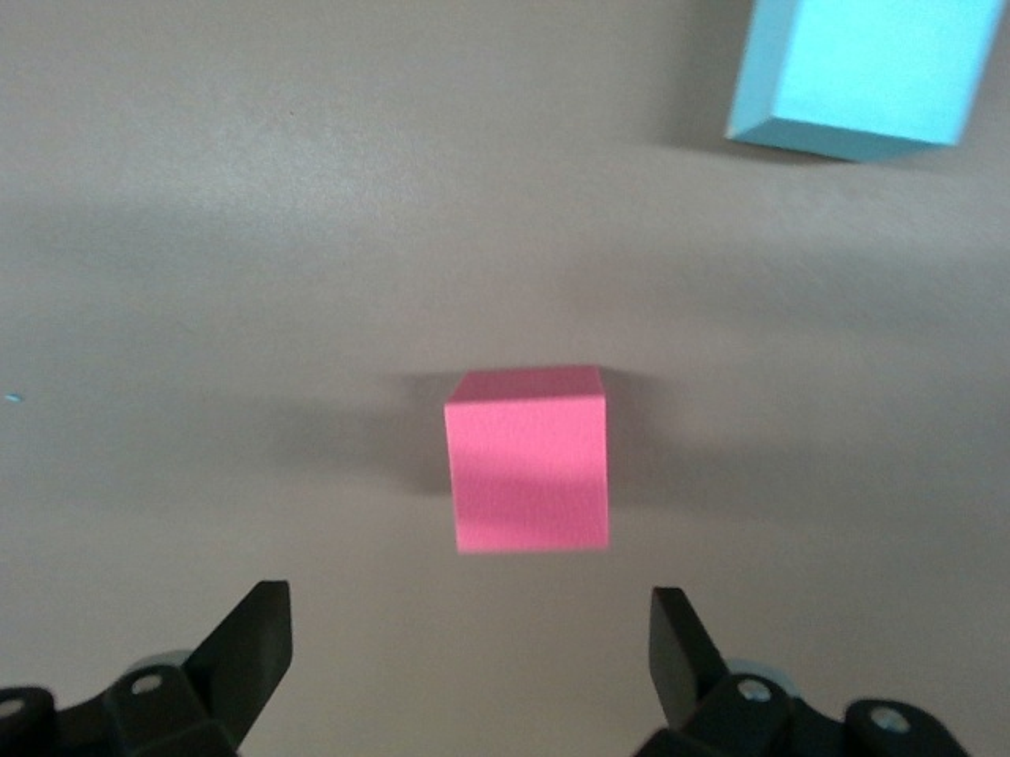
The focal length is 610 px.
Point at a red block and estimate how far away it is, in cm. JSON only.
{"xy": [527, 458], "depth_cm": 22.8}
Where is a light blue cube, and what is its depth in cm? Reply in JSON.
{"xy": [862, 71], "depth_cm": 18.9}
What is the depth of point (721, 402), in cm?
27.8
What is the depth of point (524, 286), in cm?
27.1
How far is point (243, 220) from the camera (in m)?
0.27
